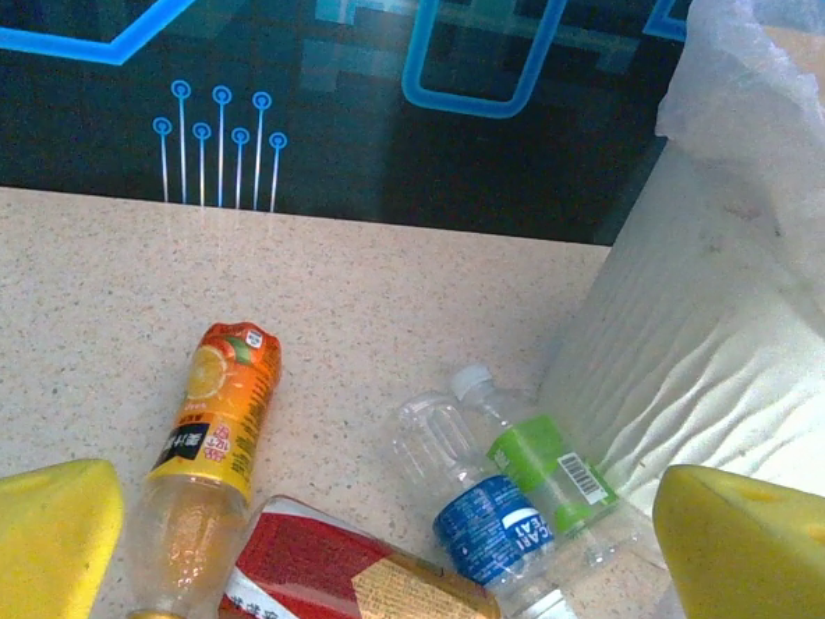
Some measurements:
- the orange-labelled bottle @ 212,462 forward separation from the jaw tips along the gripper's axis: 16.1 cm.
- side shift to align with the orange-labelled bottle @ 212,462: 9.9 cm to the left.
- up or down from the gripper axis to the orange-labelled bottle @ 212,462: Down.
